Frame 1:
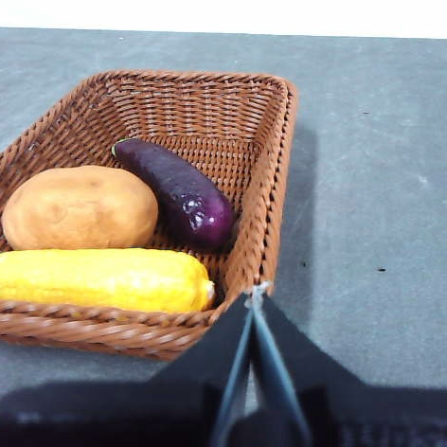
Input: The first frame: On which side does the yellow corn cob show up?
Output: left
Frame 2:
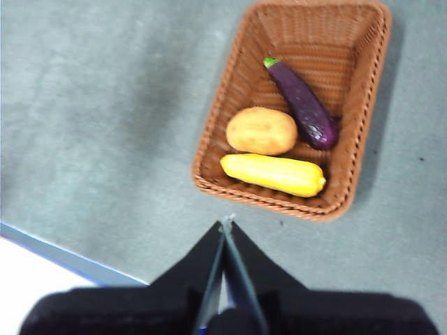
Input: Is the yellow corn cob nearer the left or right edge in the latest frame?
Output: right
